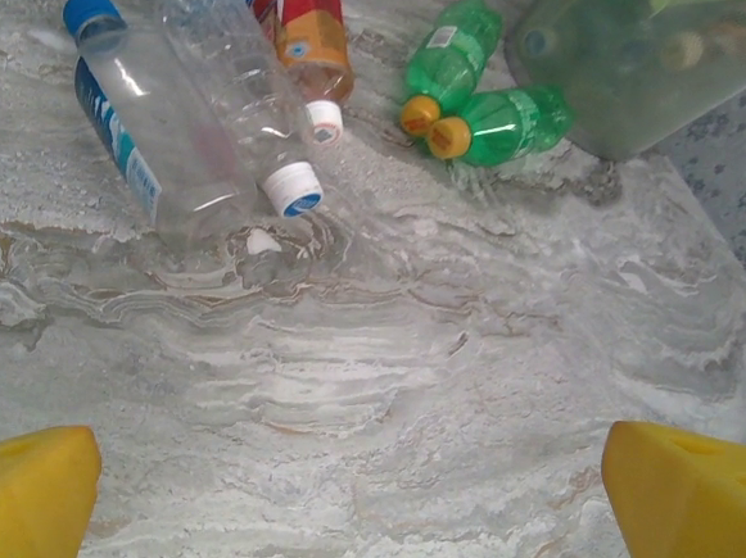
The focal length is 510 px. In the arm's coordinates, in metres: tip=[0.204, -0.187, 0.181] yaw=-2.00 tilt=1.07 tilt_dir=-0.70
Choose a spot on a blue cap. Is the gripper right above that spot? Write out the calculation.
Blue cap: pixel (87, 5)
Where the gripper would land: (180, 523)
Offset right in the picture ≈ -0.104 m
Offset up in the picture ≈ 0.257 m
Picture right, in the arm's axes = (cos(yaw), sin(yaw)) = (cos(-2.00), sin(-2.00)) = (-0.416, -0.909)
Picture up, in the arm's axes = (-sin(yaw), cos(yaw)) = (0.909, -0.416)
Move = offset right * picture right + offset up * picture up = -0.104 * (-0.416, -0.909) + 0.257 * (0.909, -0.416) = (0.277, -0.012) m
New position = tip + move = (0.204, -0.187) + (0.277, -0.012) = (0.481, -0.199) m
Distance to move = sqrt(0.277^2 + (-0.012)^2) = 0.277 m
Lined up (within 0.02 m)? 0.277 >= 0.02, so no
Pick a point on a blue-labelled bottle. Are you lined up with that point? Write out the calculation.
Blue-labelled bottle: pixel (162, 134)
Where the gripper would land: (180, 523)
Offset right in the picture ≈ -0.048 m
Offset up in the picture ≈ 0.169 m
Picture right, in the arm's axes = (cos(yaw), sin(yaw)) = (cos(-2.00), sin(-2.00)) = (-0.416, -0.909)
Picture up, in the arm's axes = (-sin(yaw), cos(yaw)) = (0.909, -0.416)
Move = offset right * picture right + offset up * picture up = -0.048 * (-0.416, -0.909) + 0.169 * (0.909, -0.416) = (0.174, -0.027) m
New position = tip + move = (0.204, -0.187) + (0.174, -0.027) = (0.378, -0.214) m
Distance to move = sqrt(0.174^2 + (-0.027)^2) = 0.176 m
Lined up (within 0.02 m)? 0.176 >= 0.02, so no
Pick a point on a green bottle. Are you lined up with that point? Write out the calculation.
Green bottle: pixel (444, 69)
Where the gripper would land: (180, 523)
Offset right in the picture ≈ 0.144 m
Offset up in the picture ≈ 0.330 m
Picture right, in the arm's axes = (cos(yaw), sin(yaw)) = (cos(-2.00), sin(-2.00)) = (-0.416, -0.909)
Picture up, in the arm's axes = (-sin(yaw), cos(yaw)) = (0.909, -0.416)
Move = offset right * picture right + offset up * picture up = 0.144 * (-0.416, -0.909) + 0.330 * (0.909, -0.416) = (0.240, -0.268) m
New position = tip + move = (0.204, -0.187) + (0.240, -0.268) = (0.444, -0.455) m
Distance to move = sqrt(0.240^2 + (-0.268)^2) = 0.360 m
Lined up (within 0.02 m)? 0.360 >= 0.02, so no
